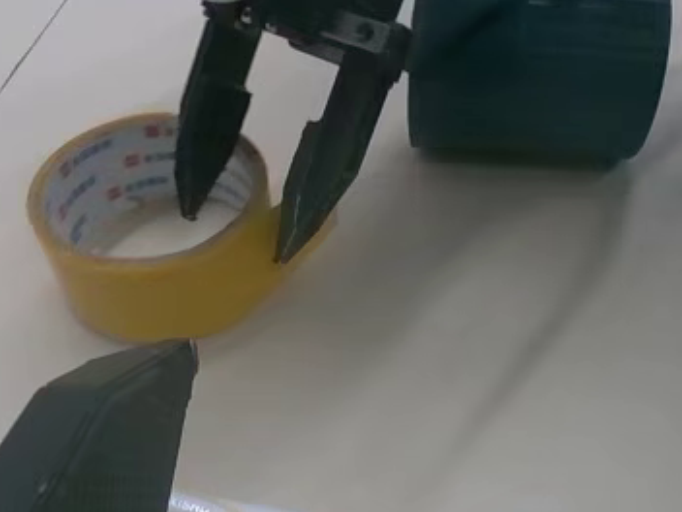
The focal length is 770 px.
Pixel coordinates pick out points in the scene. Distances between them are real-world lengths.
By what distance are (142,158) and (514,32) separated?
0.523ft

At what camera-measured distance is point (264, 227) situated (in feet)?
0.934

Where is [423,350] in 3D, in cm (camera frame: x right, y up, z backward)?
(3.1, -3.6, -28.4)

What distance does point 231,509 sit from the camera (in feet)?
0.795

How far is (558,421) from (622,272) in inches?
3.03

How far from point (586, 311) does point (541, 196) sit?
6.6cm

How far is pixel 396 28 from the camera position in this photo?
0.768 feet

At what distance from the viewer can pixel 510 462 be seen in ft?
0.812

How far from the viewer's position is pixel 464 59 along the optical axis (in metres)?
0.307

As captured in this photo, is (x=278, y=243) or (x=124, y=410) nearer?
(x=124, y=410)

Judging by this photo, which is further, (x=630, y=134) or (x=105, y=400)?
(x=630, y=134)

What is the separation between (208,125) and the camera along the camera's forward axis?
29.2 cm

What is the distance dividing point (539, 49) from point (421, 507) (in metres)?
0.180

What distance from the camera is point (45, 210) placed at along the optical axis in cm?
29.2

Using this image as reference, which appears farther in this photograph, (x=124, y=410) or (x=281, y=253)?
(x=281, y=253)

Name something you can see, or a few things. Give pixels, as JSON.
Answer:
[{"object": "yellow tape roll", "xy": [155, 278]}]

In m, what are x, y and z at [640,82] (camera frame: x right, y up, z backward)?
(0.118, 0.068, -0.297)

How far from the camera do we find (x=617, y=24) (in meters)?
0.294
